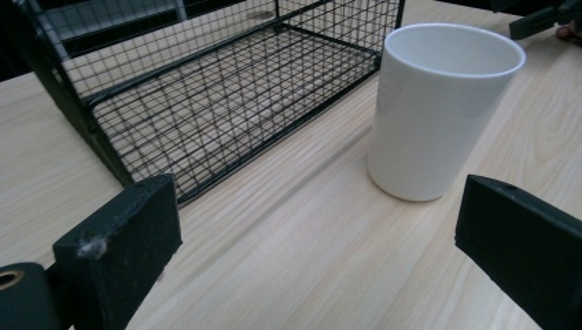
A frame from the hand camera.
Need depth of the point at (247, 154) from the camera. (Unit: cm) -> About 24.8 centimeters.
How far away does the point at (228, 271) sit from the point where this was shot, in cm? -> About 18.2 centimeters.
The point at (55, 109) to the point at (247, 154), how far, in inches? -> That's roughly 9.3 inches.
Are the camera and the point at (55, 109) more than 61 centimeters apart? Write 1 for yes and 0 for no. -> 0
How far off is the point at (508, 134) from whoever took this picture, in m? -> Close to 0.268 meters.
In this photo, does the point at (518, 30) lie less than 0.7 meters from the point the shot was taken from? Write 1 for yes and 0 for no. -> 1
